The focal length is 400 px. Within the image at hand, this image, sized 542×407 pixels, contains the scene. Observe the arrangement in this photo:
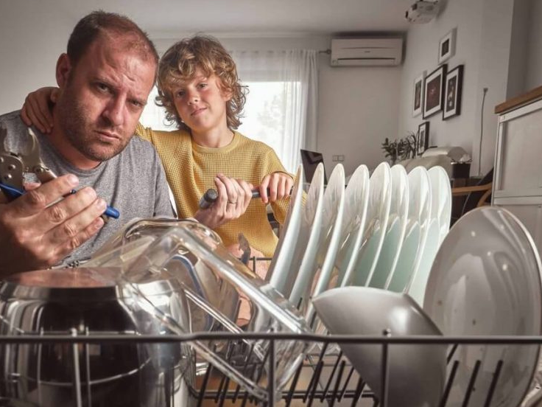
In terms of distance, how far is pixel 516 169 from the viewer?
6.38 ft

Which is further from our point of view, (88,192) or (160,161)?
(160,161)

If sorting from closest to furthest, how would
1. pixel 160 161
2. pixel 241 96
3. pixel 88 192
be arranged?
pixel 88 192 < pixel 160 161 < pixel 241 96

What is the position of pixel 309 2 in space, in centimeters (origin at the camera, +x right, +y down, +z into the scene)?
(35, -186, 368)

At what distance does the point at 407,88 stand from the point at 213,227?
177 inches

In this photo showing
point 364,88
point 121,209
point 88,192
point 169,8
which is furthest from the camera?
point 364,88

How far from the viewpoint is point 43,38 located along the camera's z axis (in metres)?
3.66

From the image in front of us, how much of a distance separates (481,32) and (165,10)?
9.21 feet

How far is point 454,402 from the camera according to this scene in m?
0.26

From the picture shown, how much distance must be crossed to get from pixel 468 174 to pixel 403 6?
2029 millimetres

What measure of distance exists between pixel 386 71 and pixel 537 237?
3.58m

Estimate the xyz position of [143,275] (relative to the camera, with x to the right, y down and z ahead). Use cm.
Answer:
(-7, 4, 22)

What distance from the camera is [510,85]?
8.75 ft

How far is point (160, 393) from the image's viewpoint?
0.20m

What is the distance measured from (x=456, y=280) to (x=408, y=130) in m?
4.71

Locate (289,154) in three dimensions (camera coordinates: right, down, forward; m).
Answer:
(0.22, -0.60, 4.84)

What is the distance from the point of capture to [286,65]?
187 inches

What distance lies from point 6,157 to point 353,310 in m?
0.25

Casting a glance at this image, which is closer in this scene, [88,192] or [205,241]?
[205,241]

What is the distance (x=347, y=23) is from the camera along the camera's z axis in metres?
4.33

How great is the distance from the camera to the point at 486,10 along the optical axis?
9.35 feet

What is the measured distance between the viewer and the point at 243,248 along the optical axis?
514 millimetres

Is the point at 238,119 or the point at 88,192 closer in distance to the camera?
the point at 88,192
